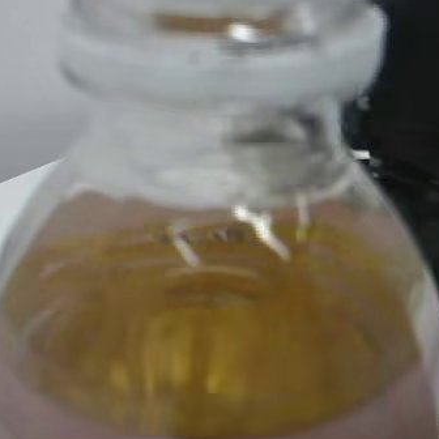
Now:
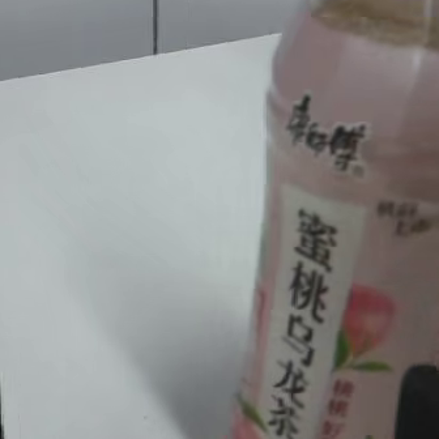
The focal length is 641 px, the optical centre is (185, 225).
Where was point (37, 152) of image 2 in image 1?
out of view
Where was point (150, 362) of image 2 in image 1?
out of view
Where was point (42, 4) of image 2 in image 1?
out of view
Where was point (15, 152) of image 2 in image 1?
out of view
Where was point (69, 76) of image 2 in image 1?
out of view
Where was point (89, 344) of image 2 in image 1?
out of view
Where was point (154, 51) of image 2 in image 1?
out of view
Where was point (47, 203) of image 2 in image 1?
out of view
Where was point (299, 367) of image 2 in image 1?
out of view
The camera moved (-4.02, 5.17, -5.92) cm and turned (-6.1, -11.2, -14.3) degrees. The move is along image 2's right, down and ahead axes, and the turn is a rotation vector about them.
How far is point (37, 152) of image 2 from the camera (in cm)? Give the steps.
Same point in image 1: out of view, so can't triangulate
Depth ≈ 39.0 cm
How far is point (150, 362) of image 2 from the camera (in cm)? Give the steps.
Same point in image 1: out of view, so can't triangulate
Depth ≈ 25.7 cm
